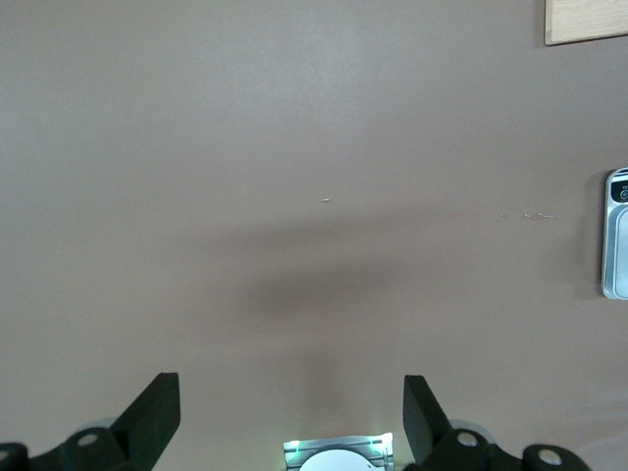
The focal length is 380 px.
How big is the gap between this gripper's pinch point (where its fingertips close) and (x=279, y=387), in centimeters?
51.7

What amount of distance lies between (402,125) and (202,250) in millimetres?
345

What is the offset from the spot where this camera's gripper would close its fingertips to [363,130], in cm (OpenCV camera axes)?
(7.5, -21.5, 36.5)

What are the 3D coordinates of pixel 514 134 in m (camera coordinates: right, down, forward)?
(0.279, -0.148, 0.533)

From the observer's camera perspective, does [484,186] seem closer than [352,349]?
Yes

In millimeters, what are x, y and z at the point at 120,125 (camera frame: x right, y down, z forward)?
(-274, -159, 525)

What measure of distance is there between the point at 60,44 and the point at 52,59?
0.074 ft

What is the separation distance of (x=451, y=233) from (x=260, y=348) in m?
0.354

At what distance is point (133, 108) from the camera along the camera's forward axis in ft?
1.702

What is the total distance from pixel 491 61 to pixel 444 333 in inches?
16.07

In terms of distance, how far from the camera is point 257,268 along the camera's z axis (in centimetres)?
58.4

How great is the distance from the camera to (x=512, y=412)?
0.661 metres

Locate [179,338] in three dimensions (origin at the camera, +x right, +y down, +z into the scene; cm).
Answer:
(-22.4, 16.0, 61.6)

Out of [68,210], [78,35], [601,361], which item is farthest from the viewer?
[601,361]

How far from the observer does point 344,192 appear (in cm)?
55.3

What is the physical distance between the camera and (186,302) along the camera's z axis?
0.599 meters

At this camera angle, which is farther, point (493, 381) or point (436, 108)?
point (493, 381)

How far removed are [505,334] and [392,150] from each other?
0.355 m

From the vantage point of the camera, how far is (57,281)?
0.588 m

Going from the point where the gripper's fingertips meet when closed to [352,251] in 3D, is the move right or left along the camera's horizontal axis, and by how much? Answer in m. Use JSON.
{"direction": "right", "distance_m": 0.064}

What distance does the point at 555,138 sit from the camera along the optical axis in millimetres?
535

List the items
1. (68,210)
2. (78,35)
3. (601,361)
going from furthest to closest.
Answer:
(601,361) → (68,210) → (78,35)

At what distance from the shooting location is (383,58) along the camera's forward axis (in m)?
0.505

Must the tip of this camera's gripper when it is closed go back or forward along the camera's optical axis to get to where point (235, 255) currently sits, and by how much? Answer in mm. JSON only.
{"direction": "forward", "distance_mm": 414}

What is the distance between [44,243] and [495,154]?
0.680 m

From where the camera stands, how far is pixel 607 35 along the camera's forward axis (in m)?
0.499

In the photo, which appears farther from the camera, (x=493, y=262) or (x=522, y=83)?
(x=493, y=262)
